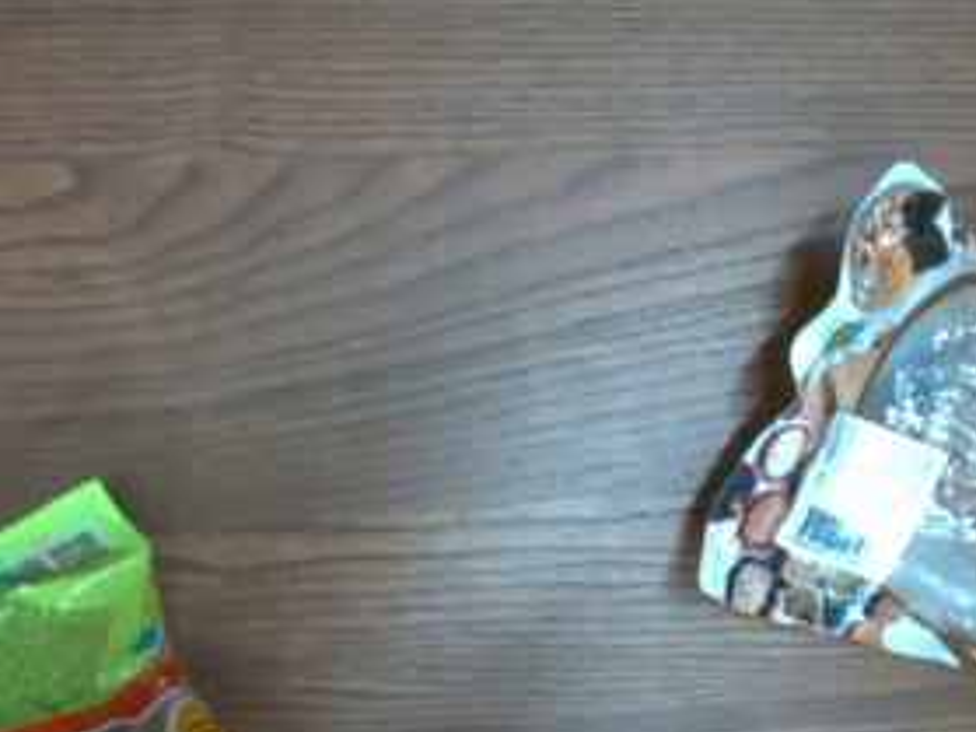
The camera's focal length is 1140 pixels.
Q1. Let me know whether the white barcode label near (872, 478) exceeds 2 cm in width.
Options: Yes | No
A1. Yes

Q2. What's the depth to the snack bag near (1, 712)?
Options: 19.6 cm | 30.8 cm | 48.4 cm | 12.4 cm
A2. 30.8 cm

